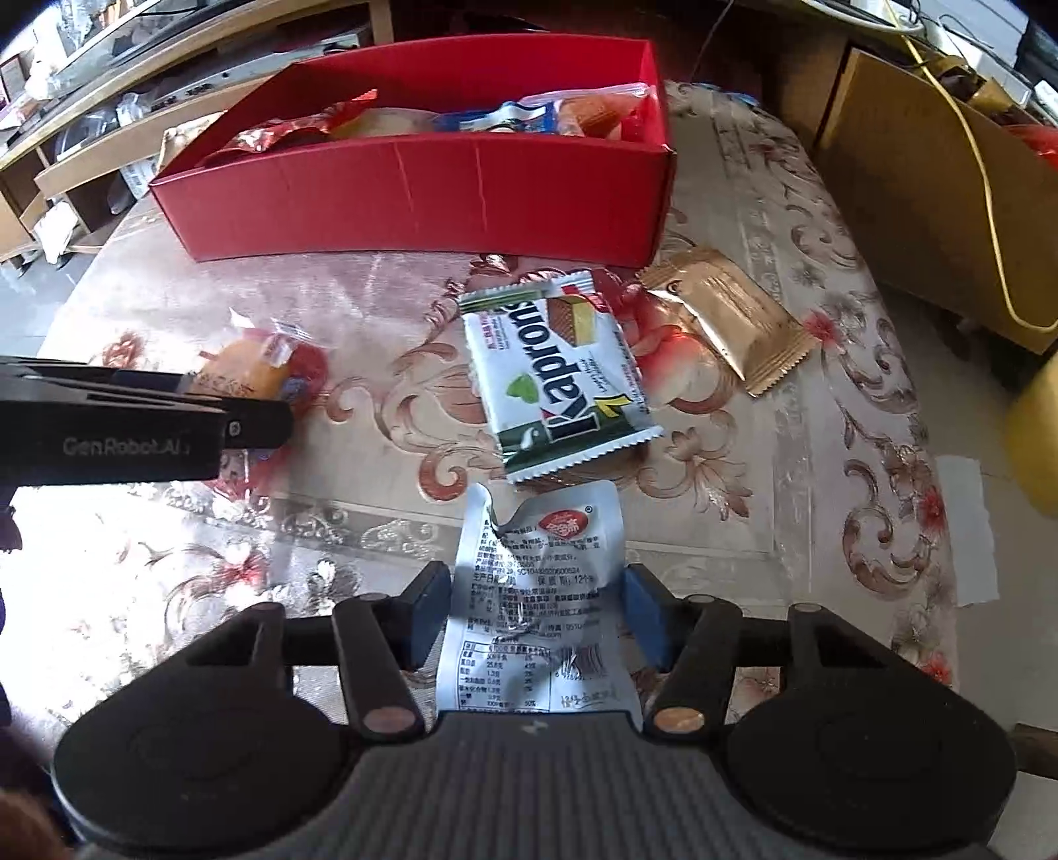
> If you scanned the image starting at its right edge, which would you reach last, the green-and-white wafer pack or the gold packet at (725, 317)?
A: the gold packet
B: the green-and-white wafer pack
B
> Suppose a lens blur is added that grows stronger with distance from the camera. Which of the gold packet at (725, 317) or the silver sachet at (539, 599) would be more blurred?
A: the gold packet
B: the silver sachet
A
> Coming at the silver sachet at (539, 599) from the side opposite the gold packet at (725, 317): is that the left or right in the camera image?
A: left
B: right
A
